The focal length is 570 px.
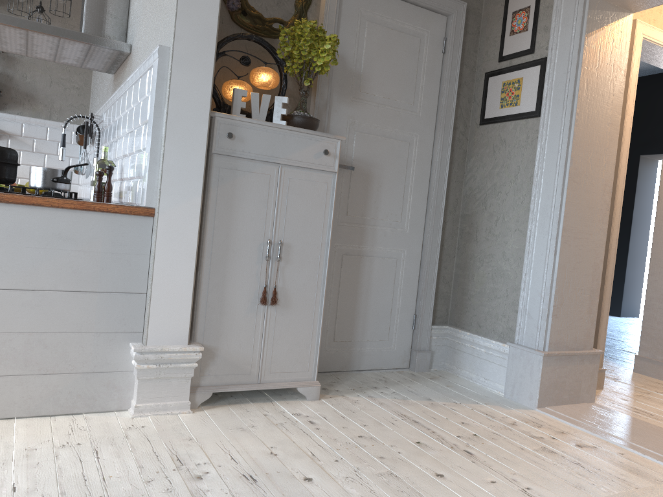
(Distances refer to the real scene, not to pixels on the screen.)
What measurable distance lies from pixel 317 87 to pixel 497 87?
115cm

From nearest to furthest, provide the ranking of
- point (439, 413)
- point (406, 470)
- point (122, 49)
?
1. point (406, 470)
2. point (439, 413)
3. point (122, 49)

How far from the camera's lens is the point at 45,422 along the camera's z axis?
2190 millimetres

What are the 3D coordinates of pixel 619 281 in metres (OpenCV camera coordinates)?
(3.62, 0.45, 7.90)

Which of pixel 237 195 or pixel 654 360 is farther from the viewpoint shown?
pixel 654 360

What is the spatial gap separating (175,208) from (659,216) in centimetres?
347

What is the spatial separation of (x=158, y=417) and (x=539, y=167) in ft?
7.50

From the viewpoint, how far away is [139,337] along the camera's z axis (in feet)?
7.84

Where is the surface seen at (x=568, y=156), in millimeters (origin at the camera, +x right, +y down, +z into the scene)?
(1118, -482, 3016)

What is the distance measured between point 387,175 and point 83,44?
1856 millimetres

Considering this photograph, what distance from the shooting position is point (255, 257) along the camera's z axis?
8.55 feet

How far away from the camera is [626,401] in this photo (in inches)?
133

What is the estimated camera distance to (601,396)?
345 cm

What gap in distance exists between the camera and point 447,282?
3.71 m

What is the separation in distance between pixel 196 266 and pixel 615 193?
100 inches

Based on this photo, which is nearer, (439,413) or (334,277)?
(439,413)

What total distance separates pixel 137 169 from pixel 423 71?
1799 mm

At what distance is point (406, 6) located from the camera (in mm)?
3356

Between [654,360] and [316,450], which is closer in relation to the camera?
[316,450]

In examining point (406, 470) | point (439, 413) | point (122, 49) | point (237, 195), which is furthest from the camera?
point (122, 49)

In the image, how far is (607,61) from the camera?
3.09m

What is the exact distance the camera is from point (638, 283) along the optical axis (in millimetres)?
7981

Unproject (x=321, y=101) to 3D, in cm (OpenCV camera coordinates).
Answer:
(-19, -79, 310)
